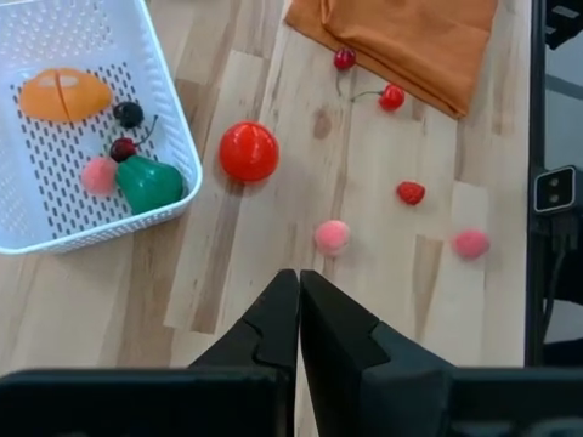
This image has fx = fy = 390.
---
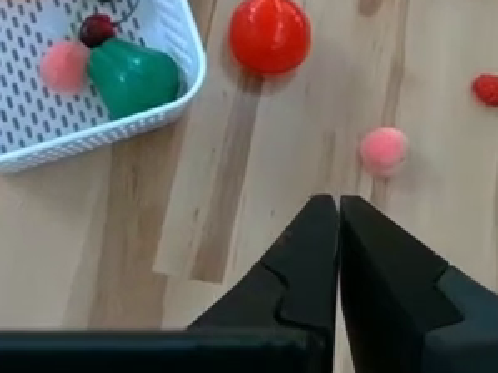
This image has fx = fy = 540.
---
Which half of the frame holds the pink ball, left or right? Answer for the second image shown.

left

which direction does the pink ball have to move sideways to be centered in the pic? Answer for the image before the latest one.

right

